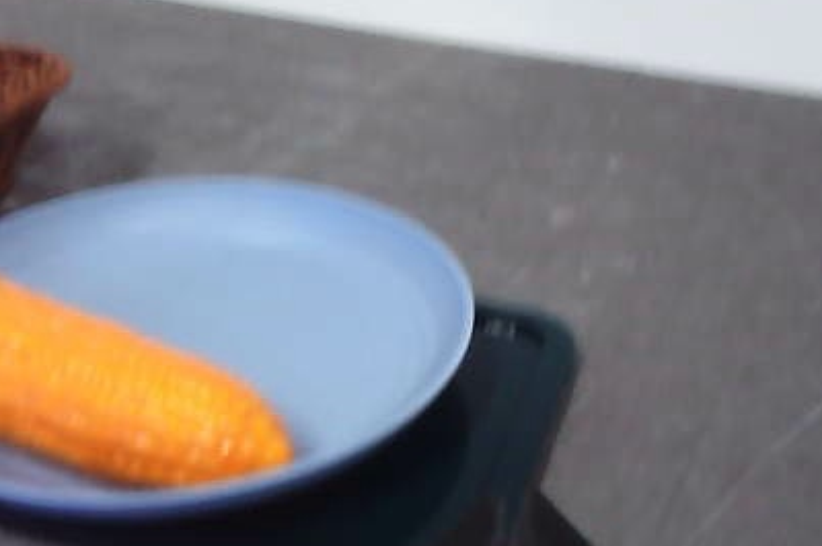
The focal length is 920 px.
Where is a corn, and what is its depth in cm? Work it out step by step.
Location: (54, 380)
Edge pixels: (56, 459), (113, 322)
Apparent size = √((113 - 56)² + (459 - 322)²) = 148 px
Real size ≈ 4.2 cm
Depth = focal length · real size / apparent size = 920 · 4.2 / 148 = 26.1 cm
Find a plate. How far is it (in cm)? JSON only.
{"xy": [307, 288], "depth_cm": 37.7}
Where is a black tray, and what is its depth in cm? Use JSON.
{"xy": [333, 544], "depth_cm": 27.0}
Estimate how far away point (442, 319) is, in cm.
33.8
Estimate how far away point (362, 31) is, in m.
0.71
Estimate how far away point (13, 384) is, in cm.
26.3
